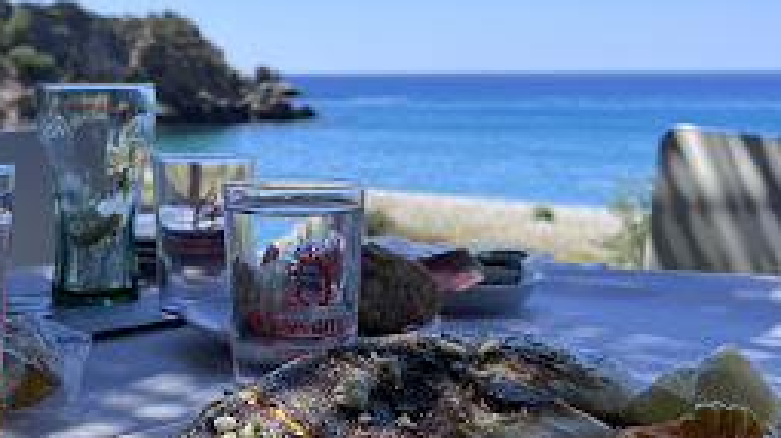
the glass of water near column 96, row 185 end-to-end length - 12.0 centimetres
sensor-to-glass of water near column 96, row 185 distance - 89.1 centimetres
